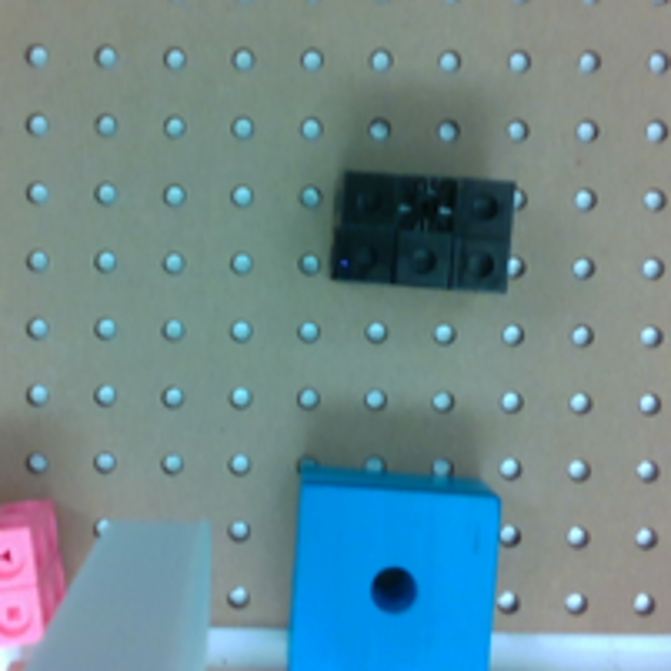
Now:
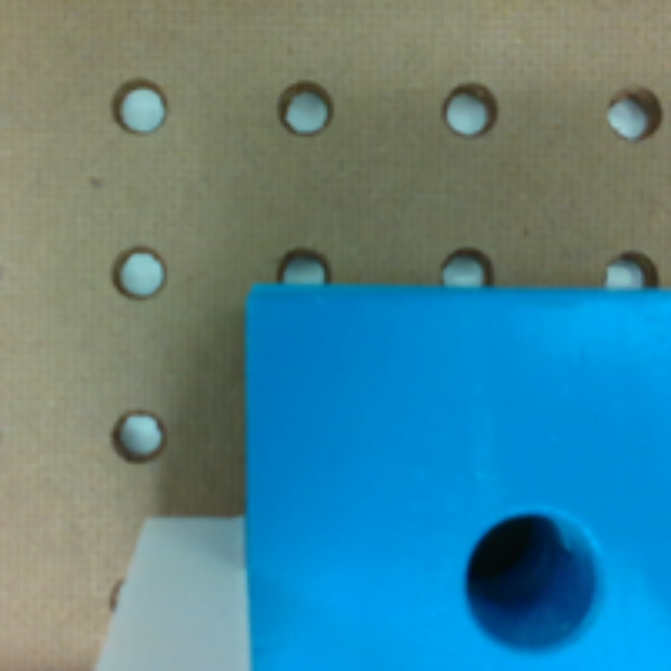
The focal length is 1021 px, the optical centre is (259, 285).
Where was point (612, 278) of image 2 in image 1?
[436, 467]
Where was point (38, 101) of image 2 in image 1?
[199, 396]
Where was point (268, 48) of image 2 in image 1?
[292, 374]
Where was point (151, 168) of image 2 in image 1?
[244, 423]
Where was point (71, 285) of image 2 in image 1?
[212, 470]
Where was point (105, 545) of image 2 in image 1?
[225, 577]
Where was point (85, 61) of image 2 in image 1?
[218, 380]
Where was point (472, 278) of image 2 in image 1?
[377, 467]
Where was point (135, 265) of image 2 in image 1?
[237, 461]
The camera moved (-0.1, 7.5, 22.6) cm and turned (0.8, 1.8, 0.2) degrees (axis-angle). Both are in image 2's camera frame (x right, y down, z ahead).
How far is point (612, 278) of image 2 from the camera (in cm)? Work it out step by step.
In image 1: (436, 467)
Lens distortion: small
Without the rotation = (436, 467) rotated by (-0.8, -1.8, -0.2) degrees = (404, 480)
Disparity in x = 404 − 612 = -208 px
Pixels from centre = 404 − 259 = 145 px
Depth = (focal length × move right − pixels from centre × move ahead) ÷ disparity = (1021 × (-0.1) − 145 × 22.6) ÷ (-208) = (-102.1 − 3277) ÷ (-208) = -3379.1 ÷ (-208) = 16.2 cm
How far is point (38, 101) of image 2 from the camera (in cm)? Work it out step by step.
In image 1: (199, 396)
Lens distortion: small
Without the rotation = (199, 396) rotated by (-0.8, -1.8, -0.2) degrees = (167, 411)
Disparity in y = 411 − 101 = 310 px
Pixels from centre = 411 − 285 = 126 px
Depth = (focal length × move down − pixels from centre × move ahead) ÷ disparity = (1021 × 7.5 − 126 × 22.6) ÷ 310 = (7657.5 − 2847.6) ÷ 310 = 4809.9 ÷ 310 = 15.5 cm
